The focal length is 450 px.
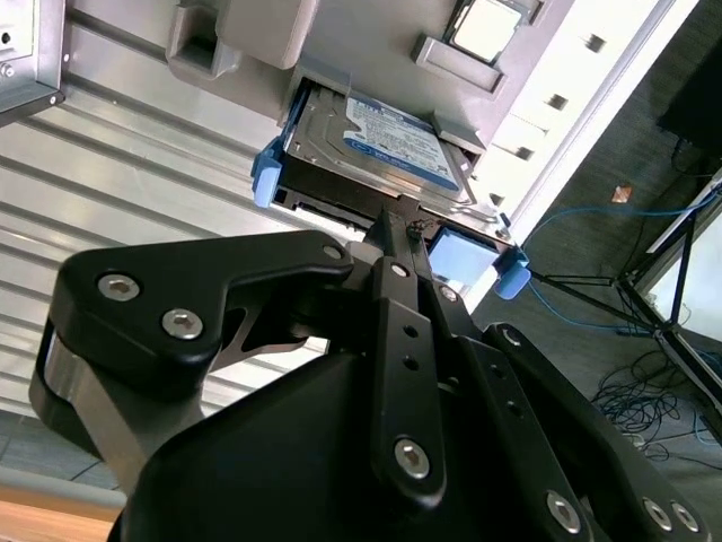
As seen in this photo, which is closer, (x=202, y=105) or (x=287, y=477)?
(x=287, y=477)

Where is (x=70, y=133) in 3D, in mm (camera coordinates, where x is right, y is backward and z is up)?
(-204, -312, 95)

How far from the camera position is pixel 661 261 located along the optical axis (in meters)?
1.191

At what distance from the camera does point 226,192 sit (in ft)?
1.109

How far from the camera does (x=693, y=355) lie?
38.66 inches

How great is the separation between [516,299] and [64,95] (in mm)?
1339

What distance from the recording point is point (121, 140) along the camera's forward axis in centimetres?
31.6

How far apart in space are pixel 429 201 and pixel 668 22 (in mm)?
229

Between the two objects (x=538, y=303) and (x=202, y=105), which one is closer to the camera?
(x=202, y=105)

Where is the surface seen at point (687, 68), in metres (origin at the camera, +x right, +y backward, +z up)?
(0.767, -1.033, 0.468)

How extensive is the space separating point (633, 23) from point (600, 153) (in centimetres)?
99.1

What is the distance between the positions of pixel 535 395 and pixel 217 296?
75 mm

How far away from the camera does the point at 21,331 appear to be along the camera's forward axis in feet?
1.343

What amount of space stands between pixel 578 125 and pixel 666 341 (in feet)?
3.084

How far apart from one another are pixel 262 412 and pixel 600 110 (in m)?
0.327

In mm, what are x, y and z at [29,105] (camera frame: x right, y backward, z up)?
(-196, -263, 97)

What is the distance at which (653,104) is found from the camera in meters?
1.080

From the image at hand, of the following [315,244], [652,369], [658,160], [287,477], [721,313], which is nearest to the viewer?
[287,477]

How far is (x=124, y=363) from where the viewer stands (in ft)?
0.224

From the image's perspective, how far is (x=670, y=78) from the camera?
1.046 m

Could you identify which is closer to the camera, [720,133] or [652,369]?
[720,133]

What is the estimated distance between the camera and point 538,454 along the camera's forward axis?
7.5cm

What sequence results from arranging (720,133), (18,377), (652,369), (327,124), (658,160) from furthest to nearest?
(652,369)
(658,160)
(720,133)
(18,377)
(327,124)
